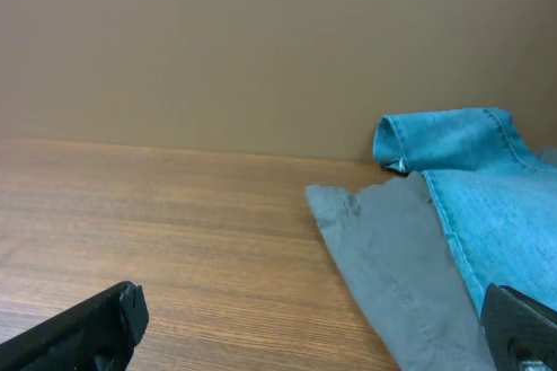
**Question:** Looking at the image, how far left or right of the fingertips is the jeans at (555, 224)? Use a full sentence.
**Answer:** The lateral shift required before the jaws line up with the jeans at (555, 224) is 0.246 m to the right.

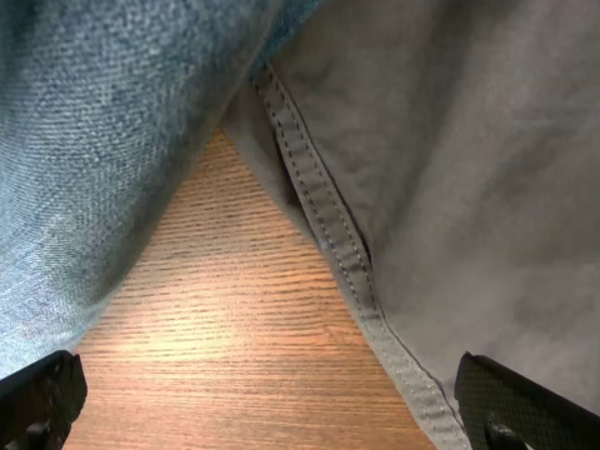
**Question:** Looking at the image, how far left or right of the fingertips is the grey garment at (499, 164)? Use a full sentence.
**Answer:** The lateral shift required before the jaws line up with the grey garment at (499, 164) is 0.058 m to the right.

